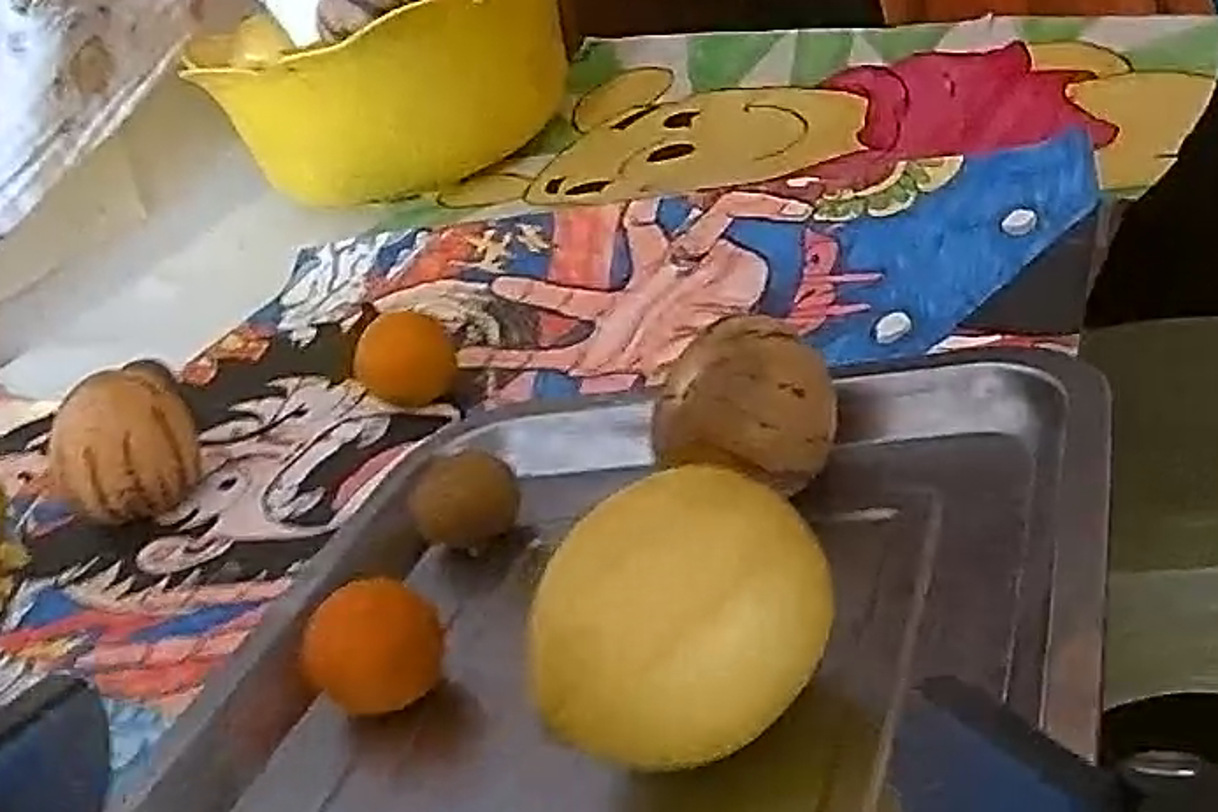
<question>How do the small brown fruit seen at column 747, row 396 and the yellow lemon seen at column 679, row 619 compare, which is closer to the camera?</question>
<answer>The yellow lemon</answer>
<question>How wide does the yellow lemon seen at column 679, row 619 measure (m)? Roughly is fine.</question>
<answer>0.05 m</answer>
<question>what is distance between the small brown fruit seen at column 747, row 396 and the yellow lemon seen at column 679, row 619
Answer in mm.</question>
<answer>85 mm</answer>
